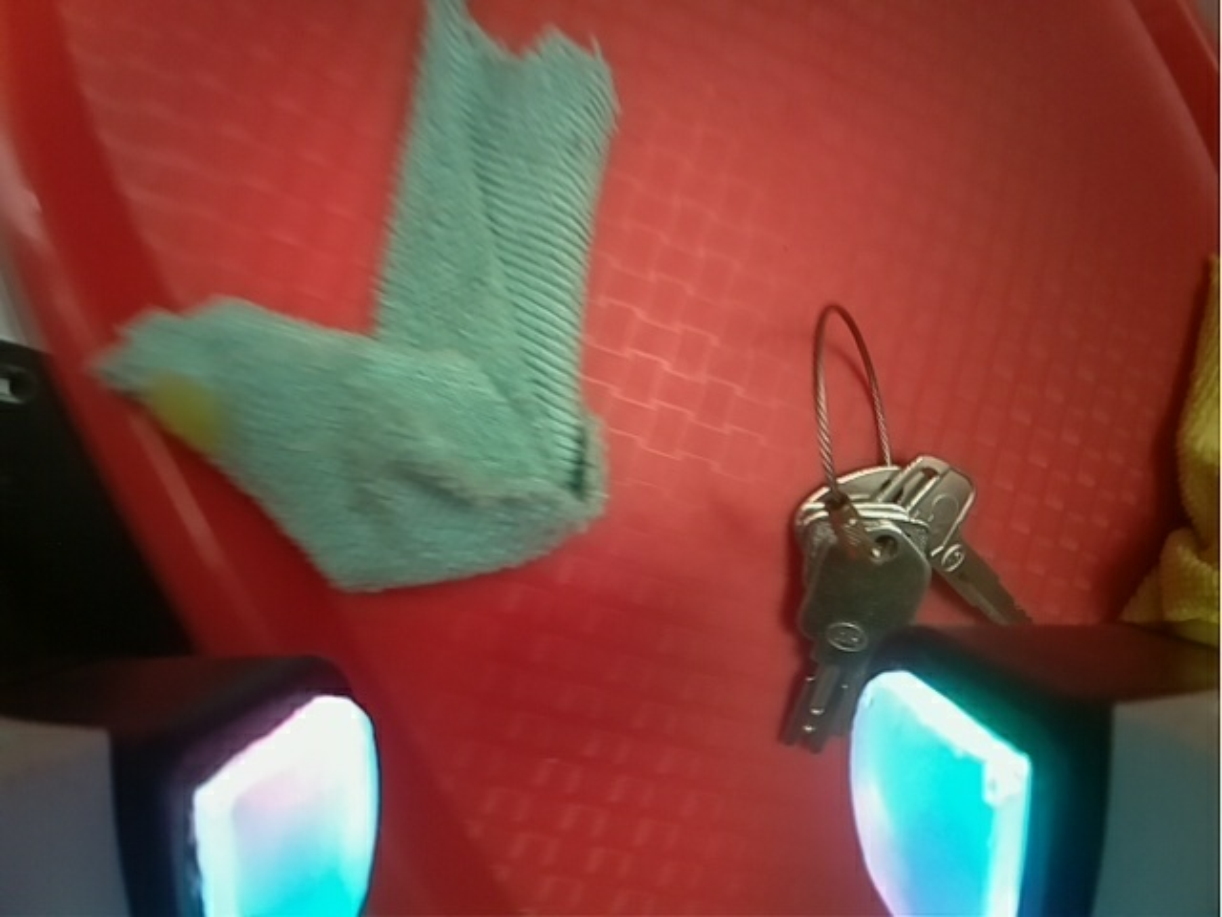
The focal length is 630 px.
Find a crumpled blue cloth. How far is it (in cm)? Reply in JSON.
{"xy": [430, 365], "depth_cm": 10.6}
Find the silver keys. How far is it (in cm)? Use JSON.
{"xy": [873, 575], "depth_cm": 12.8}
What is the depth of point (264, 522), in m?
0.111
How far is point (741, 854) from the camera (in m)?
0.135
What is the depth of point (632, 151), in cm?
12.3
